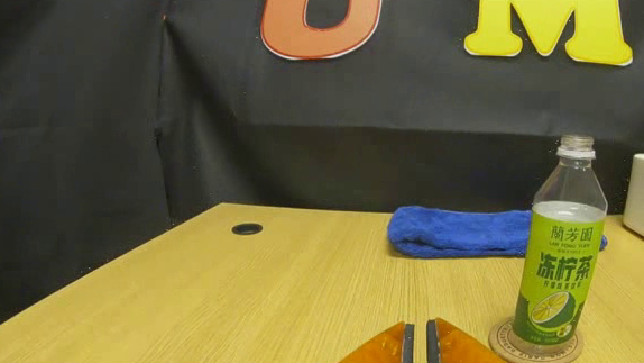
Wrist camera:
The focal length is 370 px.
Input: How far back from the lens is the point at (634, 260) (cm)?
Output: roughly 34 cm
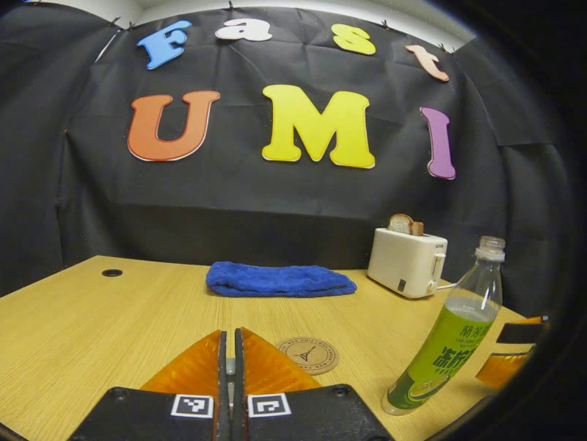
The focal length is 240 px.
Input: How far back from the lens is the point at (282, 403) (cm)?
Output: roughly 6 cm
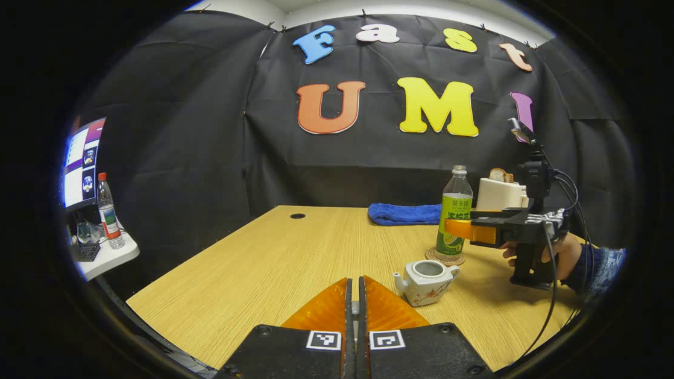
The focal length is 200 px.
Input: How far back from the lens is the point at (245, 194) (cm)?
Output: roughly 81 cm
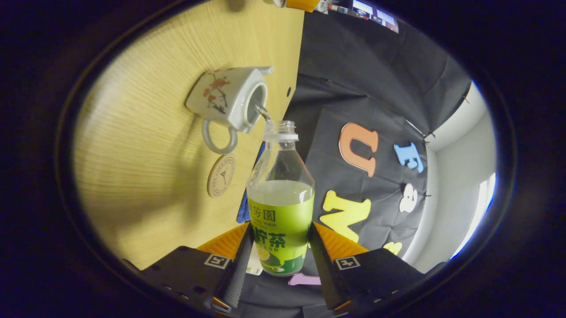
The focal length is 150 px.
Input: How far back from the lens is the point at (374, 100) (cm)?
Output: roughly 90 cm
